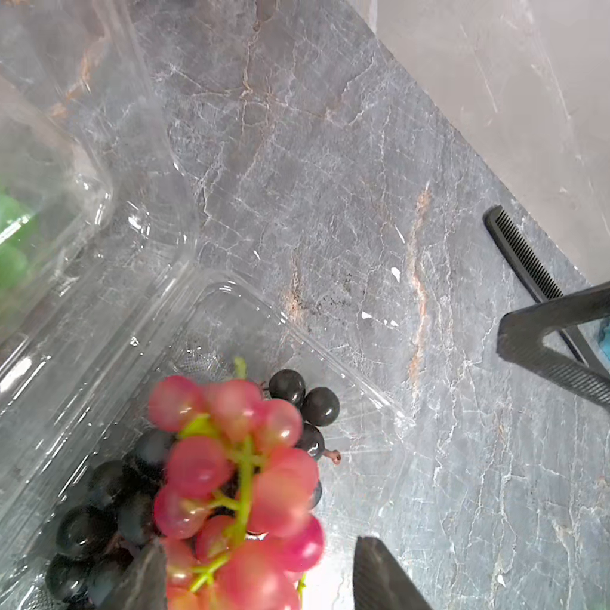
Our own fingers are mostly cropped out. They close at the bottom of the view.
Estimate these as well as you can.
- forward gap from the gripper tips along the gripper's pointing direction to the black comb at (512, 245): 30 centimetres
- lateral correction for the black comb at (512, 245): right
